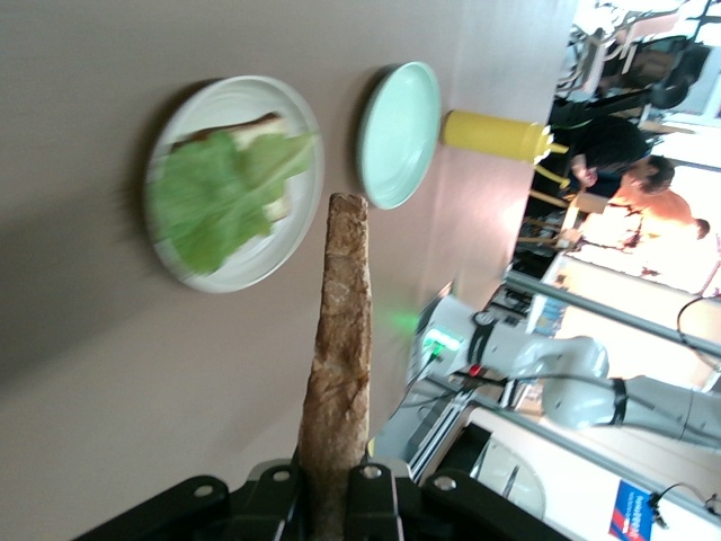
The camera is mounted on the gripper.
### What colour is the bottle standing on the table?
The bottle is yellow.

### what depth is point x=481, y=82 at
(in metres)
0.851 m

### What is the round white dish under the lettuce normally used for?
Serving food

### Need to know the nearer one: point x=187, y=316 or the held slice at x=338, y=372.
the held slice at x=338, y=372

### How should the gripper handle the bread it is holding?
Hold it with a light, steady grip so that it doesn't get crushed or torn.

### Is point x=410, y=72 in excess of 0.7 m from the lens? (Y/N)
N

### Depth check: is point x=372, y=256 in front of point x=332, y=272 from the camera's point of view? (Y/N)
N

